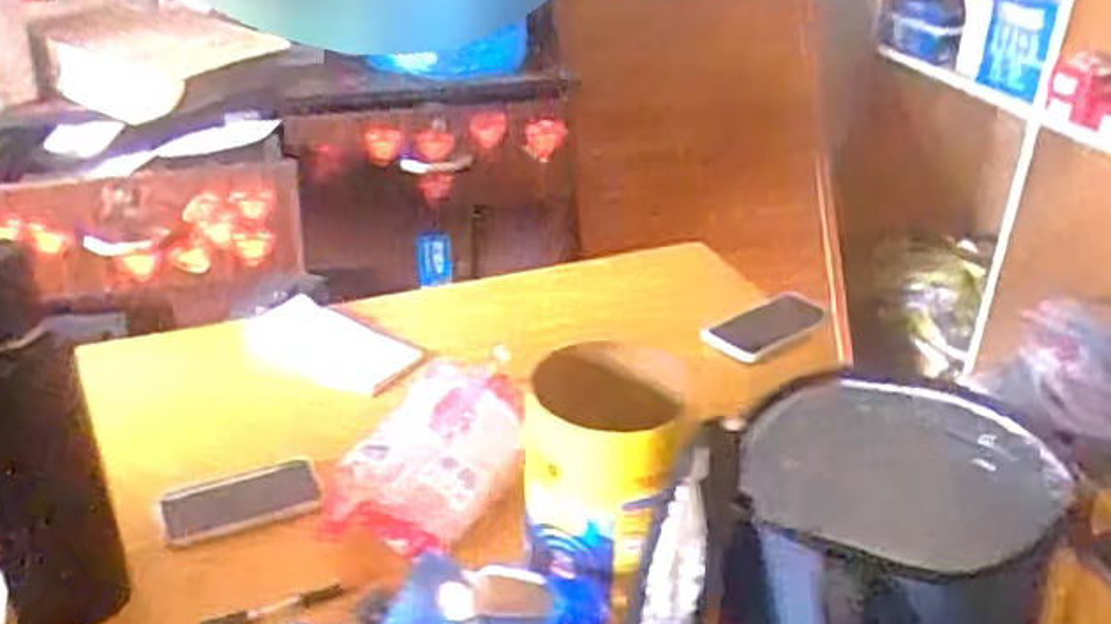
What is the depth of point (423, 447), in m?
0.954
